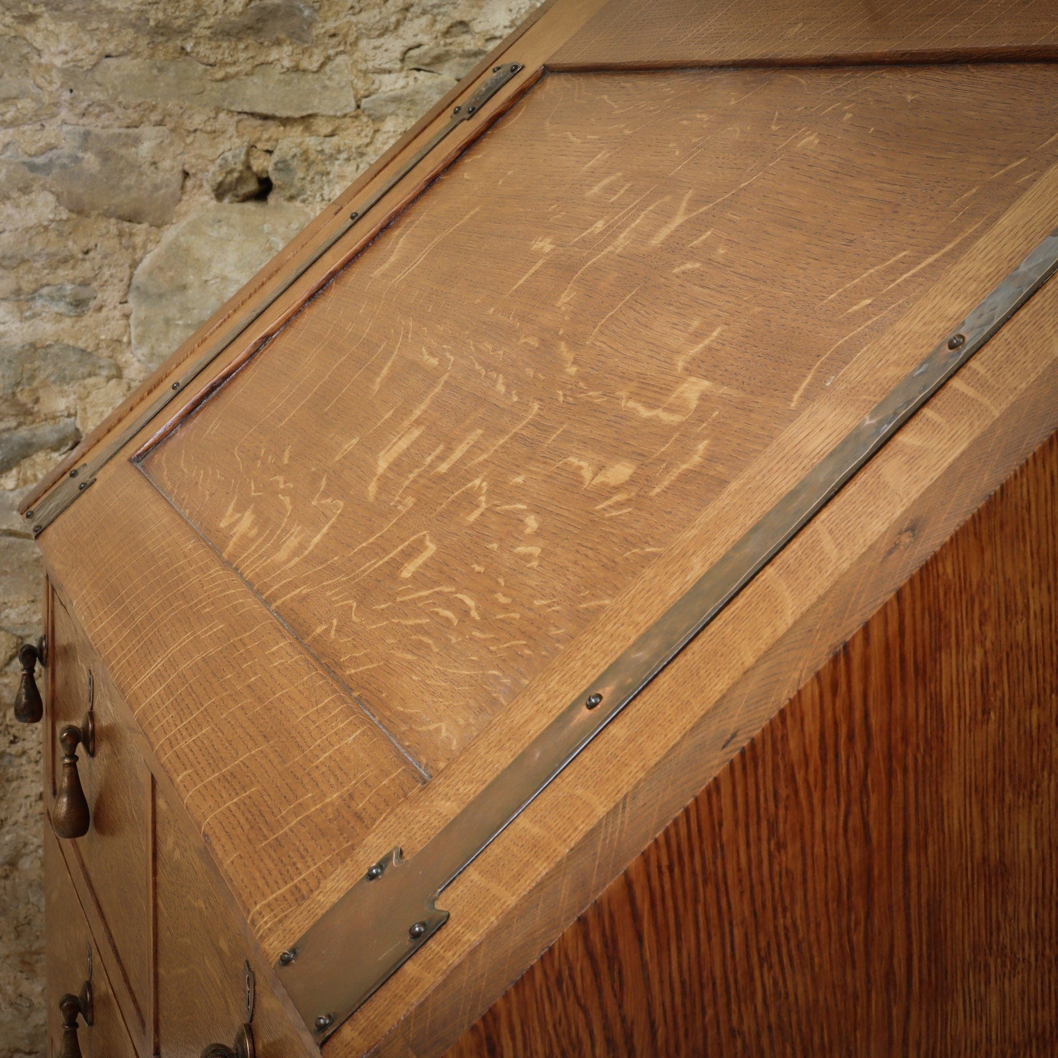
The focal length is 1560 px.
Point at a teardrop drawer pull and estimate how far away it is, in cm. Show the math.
Position in the image: (71, 781)
Edge pixels: (67, 837), (90, 711)
Span in pixels = √((90 − 67)² + (837 − 711)²) = 128 px
Real span ≈ 6.5 cm
Distance from the camera = focal length × real span / span in pixels = 1560 × 6.5 / 128 = 79.2 cm
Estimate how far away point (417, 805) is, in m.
0.567
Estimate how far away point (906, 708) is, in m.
0.555
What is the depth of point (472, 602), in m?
0.617
